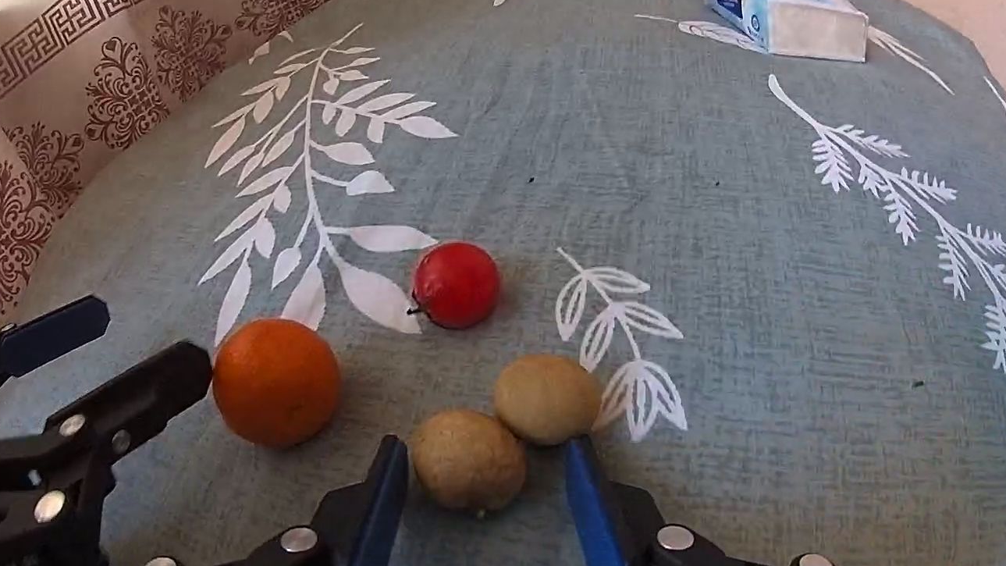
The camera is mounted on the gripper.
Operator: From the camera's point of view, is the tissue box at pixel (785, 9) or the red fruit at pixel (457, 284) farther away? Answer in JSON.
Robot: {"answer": "tissue box"}
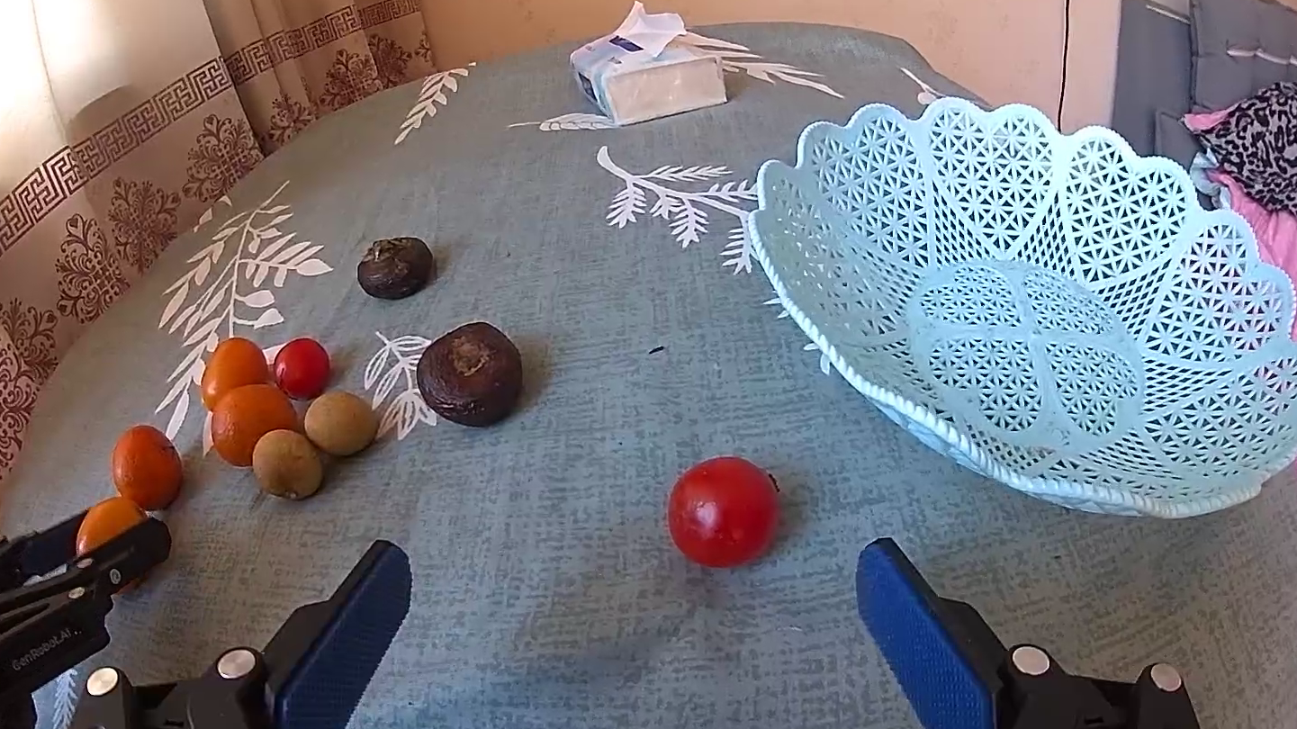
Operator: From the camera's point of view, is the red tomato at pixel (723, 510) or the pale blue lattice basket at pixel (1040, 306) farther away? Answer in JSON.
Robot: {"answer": "pale blue lattice basket"}
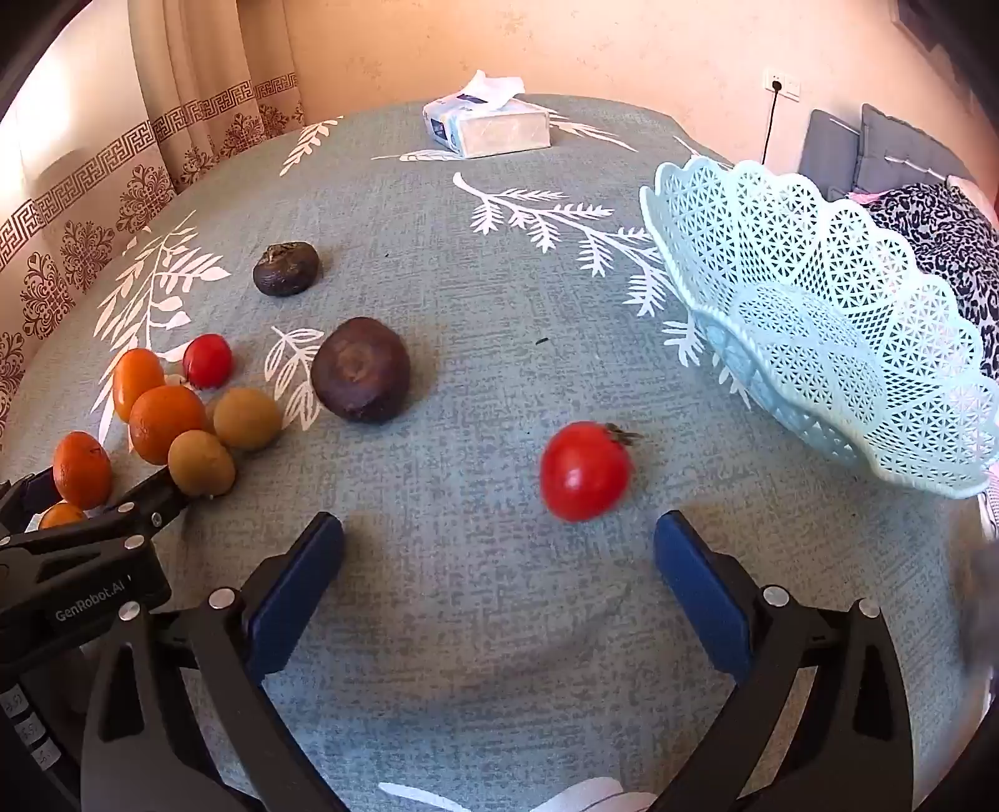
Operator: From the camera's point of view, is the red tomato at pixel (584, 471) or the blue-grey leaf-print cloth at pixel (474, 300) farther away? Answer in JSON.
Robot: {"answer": "blue-grey leaf-print cloth"}
